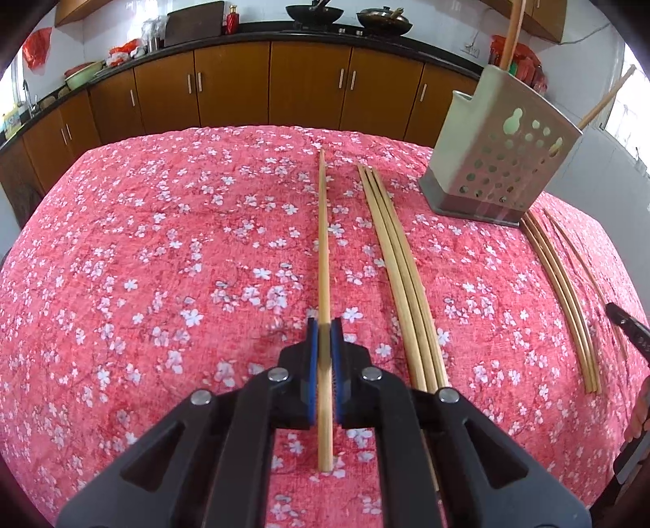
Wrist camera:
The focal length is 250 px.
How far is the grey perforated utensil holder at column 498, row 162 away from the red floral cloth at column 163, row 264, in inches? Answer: 10.6 in
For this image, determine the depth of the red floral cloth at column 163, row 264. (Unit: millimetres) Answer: 143 mm
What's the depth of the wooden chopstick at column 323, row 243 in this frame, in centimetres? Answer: 16.2 cm
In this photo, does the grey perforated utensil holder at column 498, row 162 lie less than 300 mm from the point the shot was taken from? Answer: yep
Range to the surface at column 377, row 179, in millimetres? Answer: 225 mm
